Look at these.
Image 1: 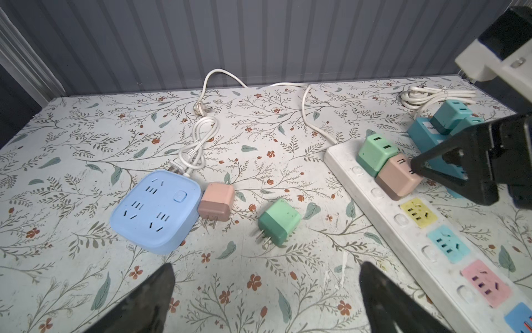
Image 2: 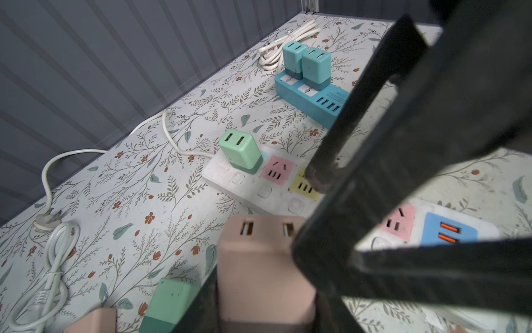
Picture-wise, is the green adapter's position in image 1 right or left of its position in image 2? Right.
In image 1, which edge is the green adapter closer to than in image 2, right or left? Right.
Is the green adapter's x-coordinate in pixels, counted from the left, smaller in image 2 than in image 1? Yes.
